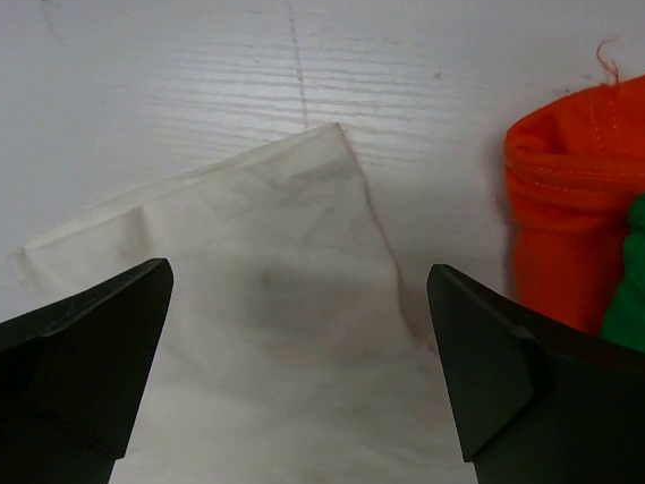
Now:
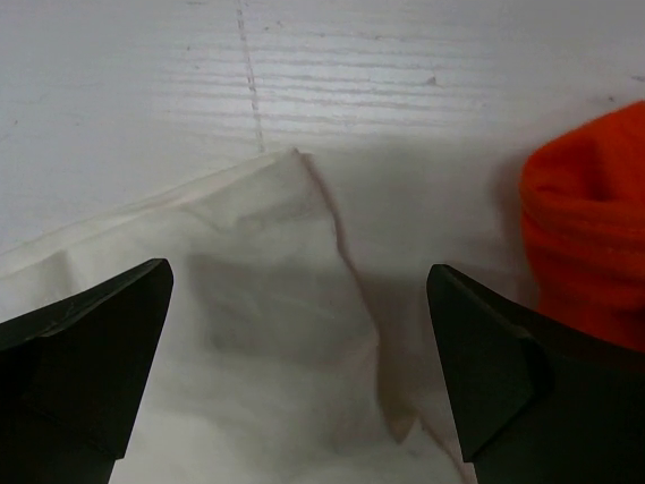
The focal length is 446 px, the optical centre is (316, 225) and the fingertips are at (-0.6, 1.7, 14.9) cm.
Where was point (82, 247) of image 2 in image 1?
[157, 204]
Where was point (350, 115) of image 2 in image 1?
[376, 100]
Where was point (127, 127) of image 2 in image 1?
[198, 107]
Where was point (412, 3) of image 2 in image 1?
[422, 19]
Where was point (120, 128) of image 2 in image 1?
[192, 108]
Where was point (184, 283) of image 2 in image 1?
[241, 231]
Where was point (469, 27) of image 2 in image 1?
[464, 38]
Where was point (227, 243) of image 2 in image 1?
[279, 197]
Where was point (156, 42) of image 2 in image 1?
[225, 42]
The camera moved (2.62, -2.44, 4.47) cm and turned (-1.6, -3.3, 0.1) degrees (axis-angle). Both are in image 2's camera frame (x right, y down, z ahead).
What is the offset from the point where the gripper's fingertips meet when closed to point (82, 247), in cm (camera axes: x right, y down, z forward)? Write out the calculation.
Match in image 1: (157, 204)
Lens distortion: small
Corrected for the turn = (157, 204) rotated by (1.6, 3.3, -0.1) degrees = (185, 192)
Disparity in x = 185 − 82 = 103 px
Pixels from centre = 185 − 316 = -131 px
Depth = (focal length × move right − pixels from centre × move ahead) ÷ disparity = (446 × 2.62 − (-131) × 4.47) ÷ 103 = (1168.52 − (-585.57)) ÷ 103 = 1754.09 ÷ 103 = 17.0 cm
Right of the camera = (x − centre x) × depth ÷ focal length = (82 − 316) × 17.0 ÷ 446 = -8.9 cm
Down from the camera = (y − centre y) × depth ÷ focal length = (247 − 225) × 17.0 ÷ 446 = 0.8 cm
Offset = (right, down, depth) − fingertips = (-8.9, 0.8, 17.0) − (-0.6, 1.7, 14.9) = (-8.3, -0.9, 2.1) cm
Would the fingertips close on that exact spot? no
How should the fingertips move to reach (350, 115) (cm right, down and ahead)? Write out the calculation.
Match in image 1: (376, 100)
Lens distortion: small
Corrected for the turn = (376, 100) rotated by (1.6, 3.3, -0.1) degrees = (403, 85)
Disparity in x = 403 − 350 = 53 px
Pixels from centre = 403 − 316 = 87 px
Depth = (focal length × move right − pixels from centre × move ahead) ÷ disparity = (446 × 2.62 − 87 × 4.47) ÷ 53 = (1168.52 − 388.89) ÷ 53 = 779.63 ÷ 53 = 14.7 cm
Right of the camera = (x − centre x) × depth ÷ focal length = (350 − 316) × 14.7 ÷ 446 = 1.1 cm
Down from the camera = (y − centre y) × depth ÷ focal length = (115 − 225) × 14.7 ÷ 446 = -3.6 cm
Offset = (right, down, depth) − fingertips = (1.1, -3.6, 14.7) − (-0.6, 1.7, 14.9) = (1.7, -5.3, -0.2) cm
Would the fingertips close on that exact spot? no
